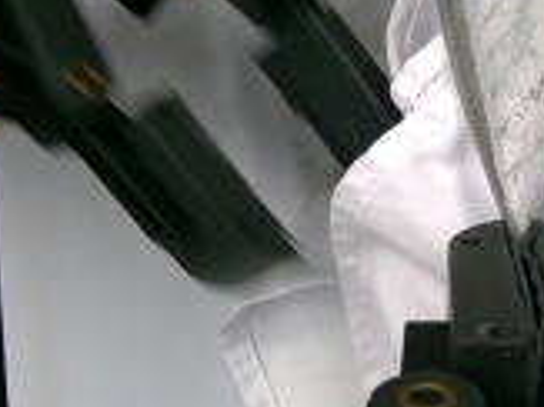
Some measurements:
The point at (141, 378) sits 197 mm from the camera.
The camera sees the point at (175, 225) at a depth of 139 mm.
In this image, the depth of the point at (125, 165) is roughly 138 mm.
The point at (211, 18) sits 238 mm from the camera.
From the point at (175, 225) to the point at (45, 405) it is 91 mm.
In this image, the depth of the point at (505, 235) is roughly 107 mm.
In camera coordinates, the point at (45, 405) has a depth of 205 mm.
